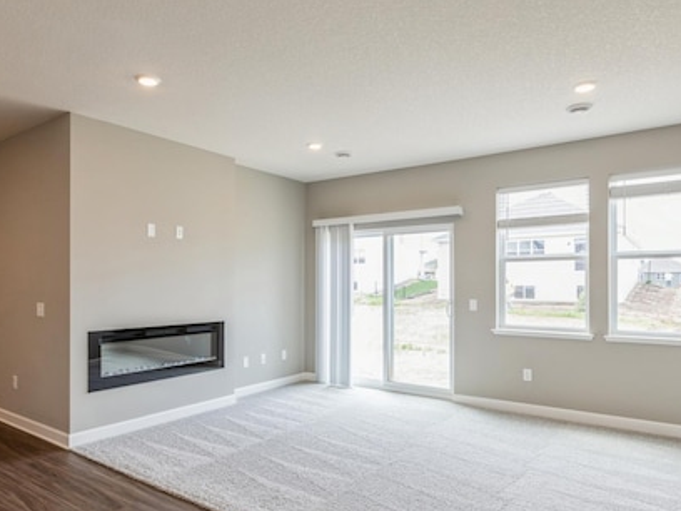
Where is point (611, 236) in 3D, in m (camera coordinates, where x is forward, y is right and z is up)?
(4.80, 2.52, 0.16)

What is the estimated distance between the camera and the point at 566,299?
16.4 feet

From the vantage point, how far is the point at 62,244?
12.9 ft

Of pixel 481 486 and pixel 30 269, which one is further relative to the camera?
pixel 30 269

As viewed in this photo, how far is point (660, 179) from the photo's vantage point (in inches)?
183

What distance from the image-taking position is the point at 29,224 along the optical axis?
4.26 m

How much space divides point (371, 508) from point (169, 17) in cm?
293

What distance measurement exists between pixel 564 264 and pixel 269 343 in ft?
11.3

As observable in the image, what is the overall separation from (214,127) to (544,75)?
2.65 meters

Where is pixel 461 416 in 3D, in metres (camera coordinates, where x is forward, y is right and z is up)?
(4.86, 1.19, -1.61)

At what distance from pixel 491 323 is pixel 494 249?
0.78 meters

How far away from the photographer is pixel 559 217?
507 cm

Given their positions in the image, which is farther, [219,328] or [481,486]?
[219,328]

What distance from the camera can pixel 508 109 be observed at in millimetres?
4077

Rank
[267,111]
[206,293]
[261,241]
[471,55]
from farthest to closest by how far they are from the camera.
[261,241] > [206,293] > [267,111] > [471,55]

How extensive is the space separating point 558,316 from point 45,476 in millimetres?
4682

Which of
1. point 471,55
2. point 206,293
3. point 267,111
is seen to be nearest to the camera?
point 471,55

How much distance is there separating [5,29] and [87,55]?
17.2 inches

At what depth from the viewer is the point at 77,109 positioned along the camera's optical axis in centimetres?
390

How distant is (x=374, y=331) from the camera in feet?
20.5

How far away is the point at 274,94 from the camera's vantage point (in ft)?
12.1

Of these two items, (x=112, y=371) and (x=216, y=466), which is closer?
(x=216, y=466)

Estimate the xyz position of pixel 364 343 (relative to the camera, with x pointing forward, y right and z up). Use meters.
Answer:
(6.33, 0.30, -1.15)
